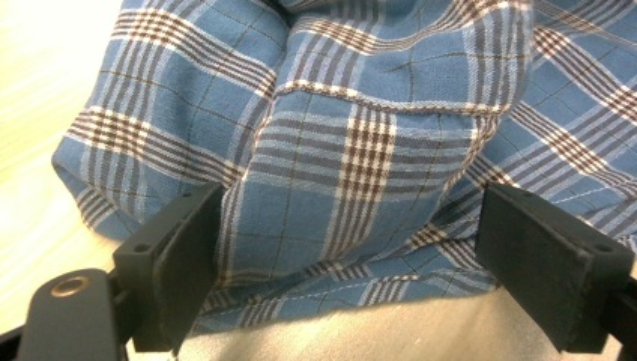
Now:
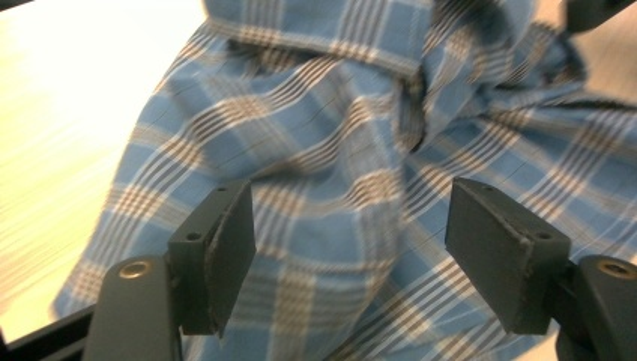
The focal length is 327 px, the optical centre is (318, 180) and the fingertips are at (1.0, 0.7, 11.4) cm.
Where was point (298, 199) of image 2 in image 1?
[368, 35]
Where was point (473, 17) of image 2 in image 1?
out of view
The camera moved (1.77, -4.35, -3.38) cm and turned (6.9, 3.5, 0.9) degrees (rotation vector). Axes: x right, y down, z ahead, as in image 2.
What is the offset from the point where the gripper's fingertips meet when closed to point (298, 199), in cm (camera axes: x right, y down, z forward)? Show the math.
In image 1: (368, 35)
Lens distortion: small
Corrected for the turn = (368, 35) rotated by (-6.9, -3.5, -0.9) degrees = (344, 80)
Parallax in y = 80 - 199 = -119 px
Pixels from centre = 80 - 180 = -100 px
Depth = (focal length * move down - pixels from centre * move ahead) / parallax = (327 * (-4.35) - (-100) * (-3.38)) / (-119) = (-1422.45 - 338) / (-119) = -1760.45 / (-119) = 14.8 cm
Right of the camera = (x - centre x) * depth / focal length = (298 - 318) * 14.8 / 327 = -0.9 cm
Down from the camera = (y - centre y) * depth / focal length = (199 - 180) * 14.8 / 327 = 0.9 cm
Offset = (right, down, depth) - fingertips = (-0.9, 0.9, 14.8) - (1.0, 0.7, 11.4) = (-1.9, 0.2, 3.4) cm
Between the fingers? no
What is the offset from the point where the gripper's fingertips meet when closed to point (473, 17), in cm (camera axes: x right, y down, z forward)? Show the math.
In image 1: out of view, so can't triangulate
Depth by eye ~ 15.2 cm
Right of the camera ~ 7.3 cm
Down from the camera ~ -7.7 cm
Offset = (right, down, depth) - fingertips = (7.3, -7.7, 15.2) - (1.0, 0.7, 11.4) = (6.3, -8.4, 3.8) cm
Between the fingers? no
